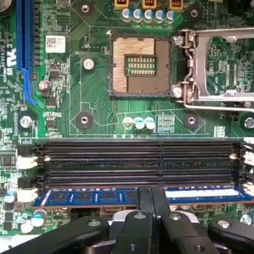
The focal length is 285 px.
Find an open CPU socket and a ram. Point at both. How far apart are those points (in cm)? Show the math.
Open CPU socket: pixel (140, 65), depth ~ 19.5 cm
Ram: pixel (202, 196), depth ~ 17.6 cm
Difference in the image plane ~ 9.2 cm
Depth difference = 19.5 - 17.6 = 1.9 cm
Straight-line distance = sqrt(difference in the image plane**2 + depth difference**2) = sqrt(9.2**2 + 1.9**2) = 9.4 cm
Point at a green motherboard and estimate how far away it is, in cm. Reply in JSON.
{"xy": [79, 104], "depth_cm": 19.4}
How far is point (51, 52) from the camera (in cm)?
19.0
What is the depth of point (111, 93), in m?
0.19
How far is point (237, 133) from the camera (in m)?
0.20
